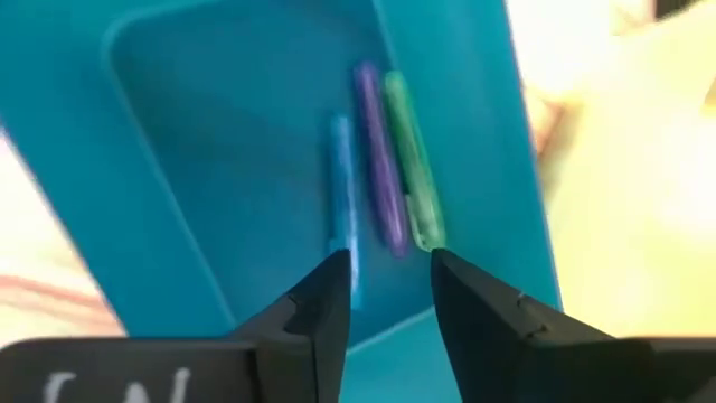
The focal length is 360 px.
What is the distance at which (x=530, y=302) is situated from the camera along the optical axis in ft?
0.233

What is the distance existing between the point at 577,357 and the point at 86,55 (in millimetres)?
157

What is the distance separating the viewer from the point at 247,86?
0.485ft

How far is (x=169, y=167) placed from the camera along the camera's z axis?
0.473 feet

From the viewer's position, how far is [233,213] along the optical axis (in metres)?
0.156

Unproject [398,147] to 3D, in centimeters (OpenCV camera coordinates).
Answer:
(1.7, -2.6, 16.5)

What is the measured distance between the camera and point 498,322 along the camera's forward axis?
66mm

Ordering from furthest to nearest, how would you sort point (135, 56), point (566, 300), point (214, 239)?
point (566, 300), point (214, 239), point (135, 56)

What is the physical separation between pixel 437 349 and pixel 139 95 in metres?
0.188

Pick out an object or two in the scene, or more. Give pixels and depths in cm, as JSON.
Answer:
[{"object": "purple marker", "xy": [379, 157], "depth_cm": 16.3}, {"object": "green marker", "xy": [412, 162], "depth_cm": 16.5}, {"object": "blue marker", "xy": [344, 202], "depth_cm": 16.9}]

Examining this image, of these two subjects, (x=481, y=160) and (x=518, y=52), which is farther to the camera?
(x=518, y=52)

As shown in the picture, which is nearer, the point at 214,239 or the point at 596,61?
the point at 214,239

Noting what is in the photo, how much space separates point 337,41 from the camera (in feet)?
0.507

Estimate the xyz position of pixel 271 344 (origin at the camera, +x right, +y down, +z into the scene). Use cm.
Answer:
(-1.0, 1.5, 3.9)

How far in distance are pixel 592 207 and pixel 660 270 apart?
116mm

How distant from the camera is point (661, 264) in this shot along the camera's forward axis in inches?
9.74

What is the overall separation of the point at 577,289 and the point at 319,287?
210mm

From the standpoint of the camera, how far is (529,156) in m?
0.116
